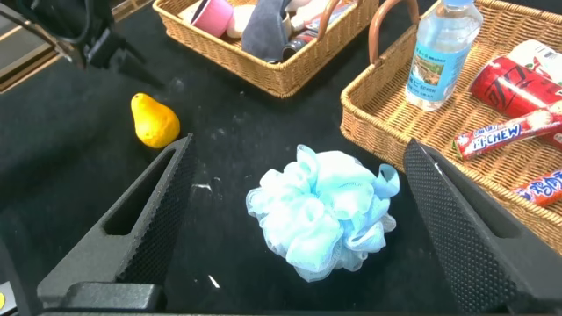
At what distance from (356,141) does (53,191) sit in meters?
0.497

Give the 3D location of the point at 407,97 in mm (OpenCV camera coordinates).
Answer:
(197, -96, 435)

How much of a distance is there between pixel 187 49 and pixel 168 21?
0.069 m

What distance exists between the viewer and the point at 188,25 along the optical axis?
0.551 meters

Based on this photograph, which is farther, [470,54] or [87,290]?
[470,54]

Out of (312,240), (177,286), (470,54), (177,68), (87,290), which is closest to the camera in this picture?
(87,290)

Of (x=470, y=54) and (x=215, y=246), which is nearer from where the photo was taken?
(x=215, y=246)

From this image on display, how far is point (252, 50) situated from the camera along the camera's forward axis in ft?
1.724

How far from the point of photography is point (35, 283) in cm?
38.7

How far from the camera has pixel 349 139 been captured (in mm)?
420

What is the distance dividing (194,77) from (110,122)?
180 mm

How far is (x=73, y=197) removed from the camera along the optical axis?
0.454m

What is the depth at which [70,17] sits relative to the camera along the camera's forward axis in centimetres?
32.3

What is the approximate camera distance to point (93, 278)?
0.067 metres

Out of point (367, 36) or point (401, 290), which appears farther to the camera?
point (367, 36)

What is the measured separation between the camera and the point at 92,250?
0.241 ft

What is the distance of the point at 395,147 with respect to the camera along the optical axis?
359 millimetres

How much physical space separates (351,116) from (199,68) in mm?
352

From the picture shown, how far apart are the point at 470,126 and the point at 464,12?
0.518 feet

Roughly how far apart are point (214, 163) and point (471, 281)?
395mm

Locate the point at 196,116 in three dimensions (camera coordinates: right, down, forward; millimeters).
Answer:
(-147, -79, 507)

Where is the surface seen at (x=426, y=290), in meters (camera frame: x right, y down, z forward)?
(0.157, 0.139, 0.301)

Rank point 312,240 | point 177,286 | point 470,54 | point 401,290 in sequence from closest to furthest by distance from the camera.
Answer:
point 312,240 < point 401,290 < point 177,286 < point 470,54
